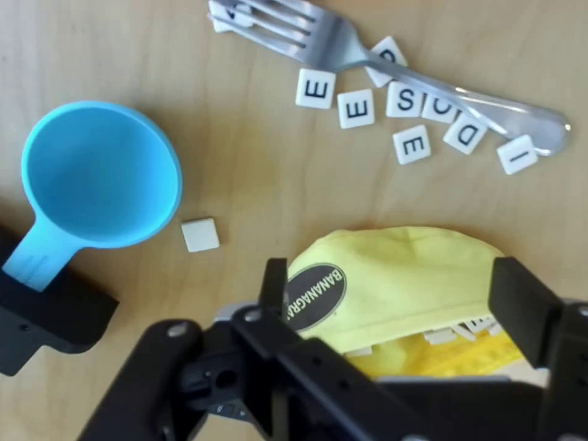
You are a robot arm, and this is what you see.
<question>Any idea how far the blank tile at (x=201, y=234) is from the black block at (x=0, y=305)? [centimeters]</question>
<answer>10.3 cm.</answer>
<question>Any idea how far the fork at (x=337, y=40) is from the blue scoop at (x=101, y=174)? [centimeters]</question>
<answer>14.0 cm.</answer>
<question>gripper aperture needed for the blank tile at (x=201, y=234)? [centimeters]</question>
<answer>2.0 cm.</answer>
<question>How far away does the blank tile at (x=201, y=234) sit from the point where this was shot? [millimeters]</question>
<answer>262 mm.</answer>
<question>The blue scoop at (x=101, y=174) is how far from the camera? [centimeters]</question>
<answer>23.7 cm.</answer>
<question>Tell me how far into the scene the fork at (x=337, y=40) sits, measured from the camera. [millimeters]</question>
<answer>224 mm.</answer>
